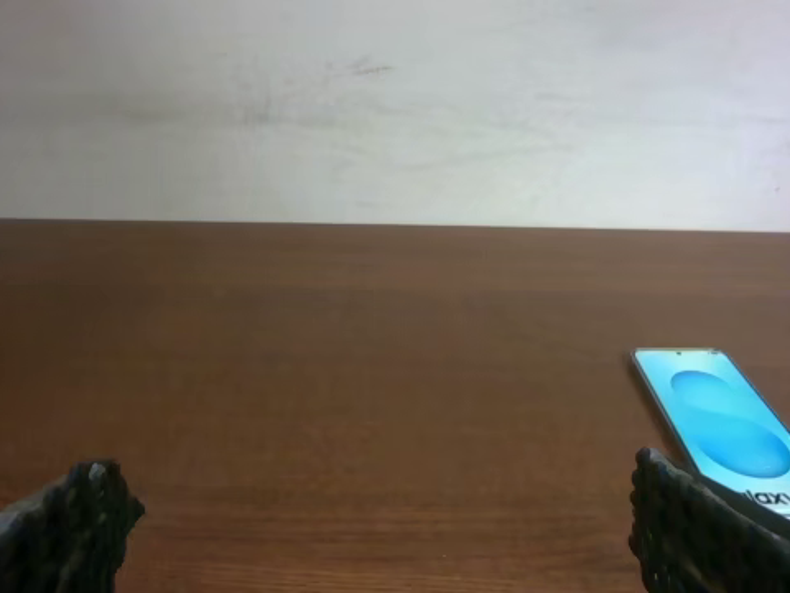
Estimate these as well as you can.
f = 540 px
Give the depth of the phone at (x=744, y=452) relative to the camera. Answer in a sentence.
It's 315mm away.

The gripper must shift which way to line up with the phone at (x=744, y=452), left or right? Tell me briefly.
My answer: right.

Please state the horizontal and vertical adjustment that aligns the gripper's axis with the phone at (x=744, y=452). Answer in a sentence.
It's 213mm right and 149mm down in the gripper's frame.

